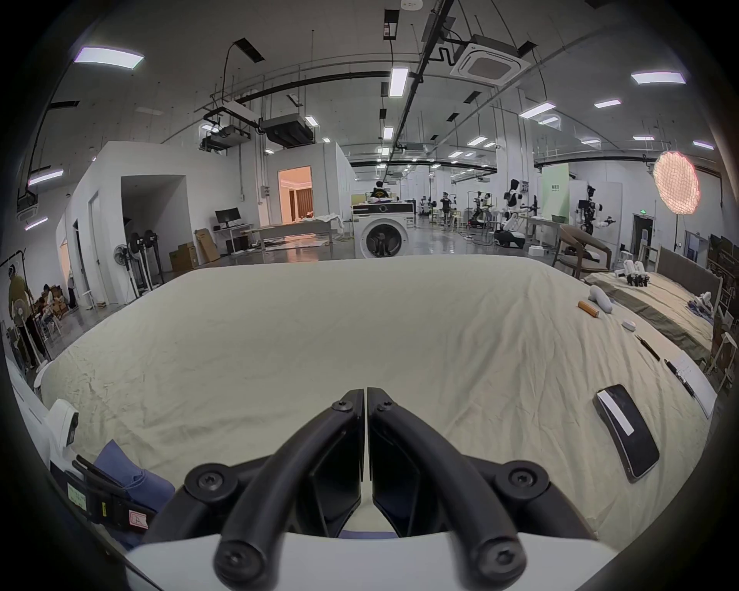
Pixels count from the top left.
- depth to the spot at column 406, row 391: 0.28 m
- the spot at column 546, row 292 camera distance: 0.53 m
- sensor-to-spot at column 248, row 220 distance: 5.85 m
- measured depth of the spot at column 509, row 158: 5.02 m
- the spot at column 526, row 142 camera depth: 4.64 m
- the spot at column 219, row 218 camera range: 4.67 m
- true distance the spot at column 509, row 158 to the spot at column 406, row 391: 7.79 m
